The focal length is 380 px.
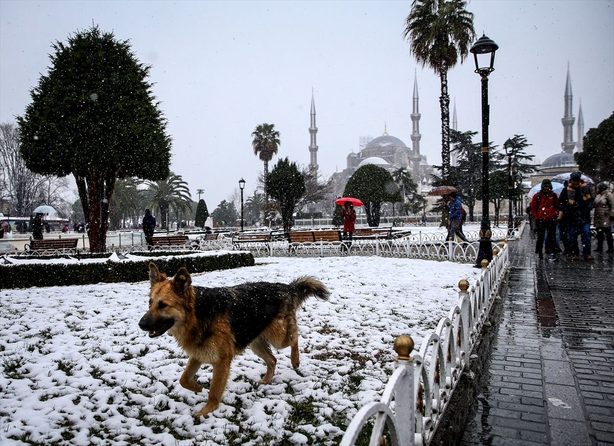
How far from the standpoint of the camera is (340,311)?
611 centimetres

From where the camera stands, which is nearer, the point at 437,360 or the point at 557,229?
the point at 437,360

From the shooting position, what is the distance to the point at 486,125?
29.6 feet

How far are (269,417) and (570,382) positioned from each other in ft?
8.36

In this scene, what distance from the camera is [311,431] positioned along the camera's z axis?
2.75 metres

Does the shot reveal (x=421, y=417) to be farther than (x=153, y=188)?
No

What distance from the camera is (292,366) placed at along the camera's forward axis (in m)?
3.97

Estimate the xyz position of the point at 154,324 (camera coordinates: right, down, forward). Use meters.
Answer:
(-1.04, 0.69, 2.60)

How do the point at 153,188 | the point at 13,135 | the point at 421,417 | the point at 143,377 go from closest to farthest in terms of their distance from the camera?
the point at 421,417 → the point at 143,377 → the point at 13,135 → the point at 153,188

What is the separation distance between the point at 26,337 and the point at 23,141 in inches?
463

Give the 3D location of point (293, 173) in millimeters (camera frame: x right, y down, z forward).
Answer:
(-823, -2995, 23047)

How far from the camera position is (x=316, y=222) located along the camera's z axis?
52.8m

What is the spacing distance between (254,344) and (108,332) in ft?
8.69

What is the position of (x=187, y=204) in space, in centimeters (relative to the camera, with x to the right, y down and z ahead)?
(-1566, -244, 4959)

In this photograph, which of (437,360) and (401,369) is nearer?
(401,369)

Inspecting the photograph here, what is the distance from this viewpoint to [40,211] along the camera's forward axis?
28.3 meters

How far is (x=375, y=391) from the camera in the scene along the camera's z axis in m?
3.31

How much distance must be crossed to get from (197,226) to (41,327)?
42.6 meters

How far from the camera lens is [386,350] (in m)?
4.36

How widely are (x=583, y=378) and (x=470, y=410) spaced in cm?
122

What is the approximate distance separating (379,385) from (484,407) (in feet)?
2.87

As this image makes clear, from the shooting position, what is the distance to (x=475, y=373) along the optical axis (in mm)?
3559

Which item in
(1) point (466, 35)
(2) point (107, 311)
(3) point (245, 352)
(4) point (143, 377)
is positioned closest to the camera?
(4) point (143, 377)
